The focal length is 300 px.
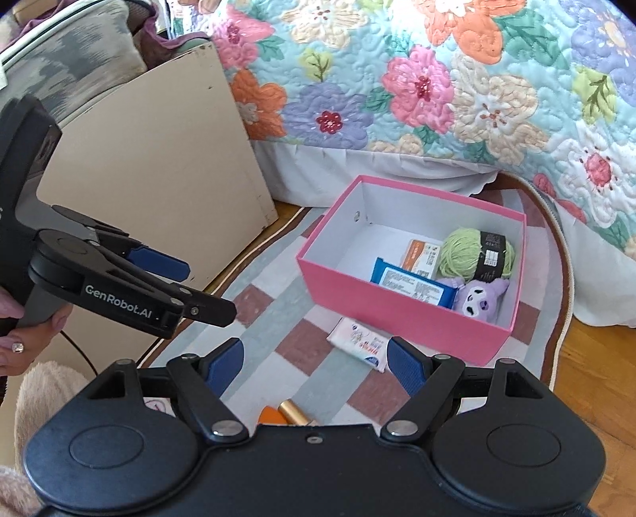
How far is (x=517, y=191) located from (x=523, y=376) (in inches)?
17.64

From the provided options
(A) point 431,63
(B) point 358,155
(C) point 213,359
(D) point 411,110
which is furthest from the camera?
(B) point 358,155

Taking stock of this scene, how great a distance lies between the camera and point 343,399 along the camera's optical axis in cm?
36.0

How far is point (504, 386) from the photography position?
67mm

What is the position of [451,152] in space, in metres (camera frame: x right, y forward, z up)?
(0.224, 0.423, 0.205)

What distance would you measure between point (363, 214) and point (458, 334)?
0.953 ft

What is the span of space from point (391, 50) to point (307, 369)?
521 mm

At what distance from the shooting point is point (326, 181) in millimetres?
561

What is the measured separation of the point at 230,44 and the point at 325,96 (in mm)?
217

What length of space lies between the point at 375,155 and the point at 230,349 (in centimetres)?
48.8

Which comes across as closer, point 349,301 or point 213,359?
point 213,359

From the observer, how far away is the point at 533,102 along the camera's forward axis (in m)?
0.229

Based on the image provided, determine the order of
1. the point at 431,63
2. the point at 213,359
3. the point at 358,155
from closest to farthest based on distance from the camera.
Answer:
the point at 213,359 < the point at 431,63 < the point at 358,155

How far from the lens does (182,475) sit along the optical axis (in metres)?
0.040

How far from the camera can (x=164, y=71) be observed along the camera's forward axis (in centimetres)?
30.3

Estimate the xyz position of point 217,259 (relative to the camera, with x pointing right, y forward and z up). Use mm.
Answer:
(-183, 531, 31)

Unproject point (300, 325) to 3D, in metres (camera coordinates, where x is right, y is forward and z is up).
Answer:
(-0.023, 0.442, -0.075)

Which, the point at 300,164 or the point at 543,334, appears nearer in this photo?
the point at 543,334

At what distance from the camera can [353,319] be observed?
1.411 ft

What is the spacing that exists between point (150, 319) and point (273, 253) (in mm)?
433

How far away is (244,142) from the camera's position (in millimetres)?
472

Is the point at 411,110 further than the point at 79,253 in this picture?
Yes

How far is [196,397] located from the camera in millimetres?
67
